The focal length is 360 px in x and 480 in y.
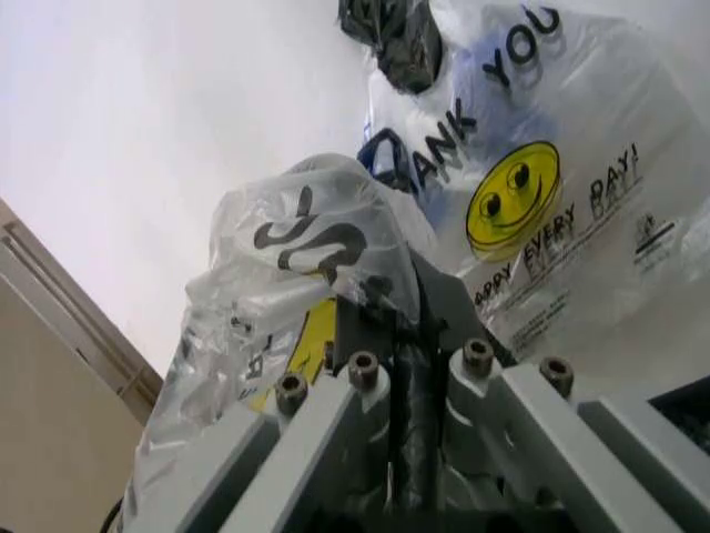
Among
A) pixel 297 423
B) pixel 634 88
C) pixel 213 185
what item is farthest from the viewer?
pixel 213 185

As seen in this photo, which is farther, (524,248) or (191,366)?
(524,248)

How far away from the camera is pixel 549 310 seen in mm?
413

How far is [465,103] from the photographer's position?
380 mm

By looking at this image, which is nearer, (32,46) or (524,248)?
(524,248)

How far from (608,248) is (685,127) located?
105 mm

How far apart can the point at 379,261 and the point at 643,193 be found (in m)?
0.39

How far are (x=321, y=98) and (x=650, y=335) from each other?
1.542 feet

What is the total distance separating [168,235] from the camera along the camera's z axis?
0.65 meters

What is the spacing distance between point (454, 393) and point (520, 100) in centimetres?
34.3

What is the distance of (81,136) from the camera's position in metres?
0.62

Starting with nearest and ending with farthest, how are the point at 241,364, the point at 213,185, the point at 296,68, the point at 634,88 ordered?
1. the point at 241,364
2. the point at 634,88
3. the point at 296,68
4. the point at 213,185

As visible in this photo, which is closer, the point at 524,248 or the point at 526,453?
the point at 526,453

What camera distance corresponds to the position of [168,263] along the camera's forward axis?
67.5 centimetres

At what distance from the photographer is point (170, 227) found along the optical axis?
63.5 cm

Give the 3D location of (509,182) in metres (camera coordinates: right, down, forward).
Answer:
(0.168, -0.070, 0.383)

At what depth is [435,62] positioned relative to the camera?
38.0cm

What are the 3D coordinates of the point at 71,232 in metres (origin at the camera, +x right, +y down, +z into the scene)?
(-0.578, -0.058, 0.734)

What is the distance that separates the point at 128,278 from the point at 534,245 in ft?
2.42

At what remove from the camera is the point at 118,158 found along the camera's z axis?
0.61 metres

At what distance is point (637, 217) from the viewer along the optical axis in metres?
0.37

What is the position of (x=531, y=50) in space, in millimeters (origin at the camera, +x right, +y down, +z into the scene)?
(177, -162, 352)
